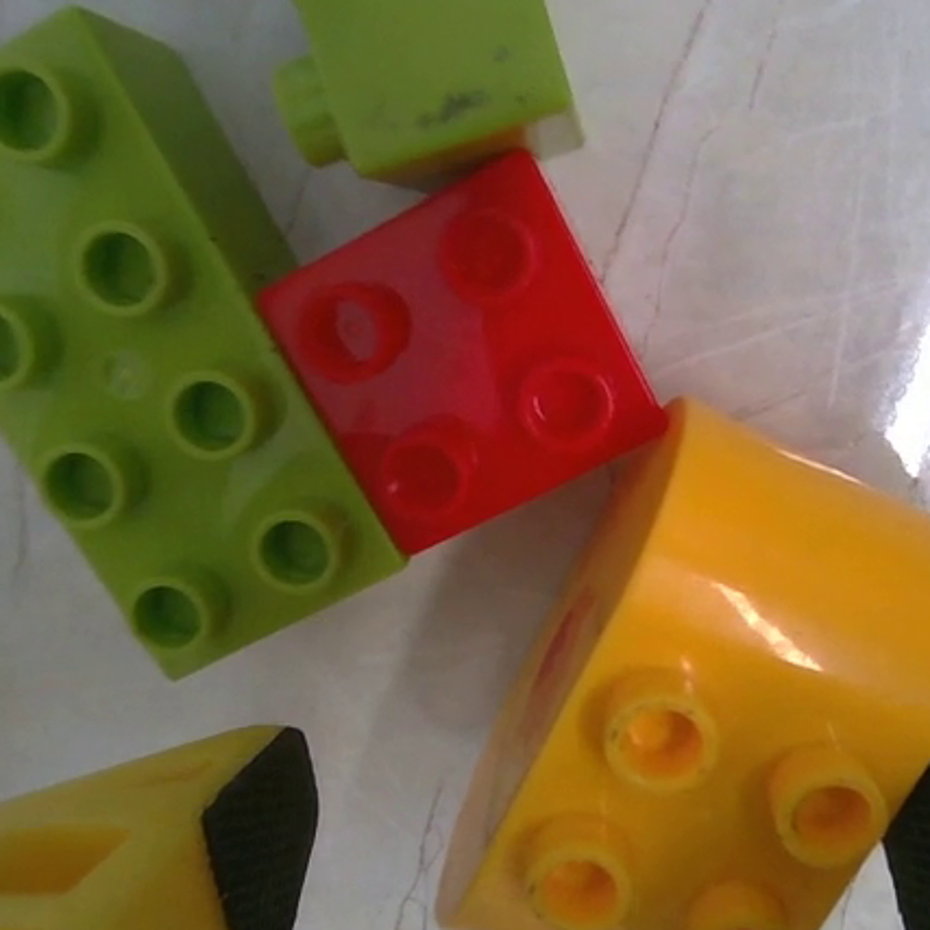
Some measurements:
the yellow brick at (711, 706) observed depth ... 7.3 cm
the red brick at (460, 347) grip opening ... 3.1 cm
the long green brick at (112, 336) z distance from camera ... 8.6 cm
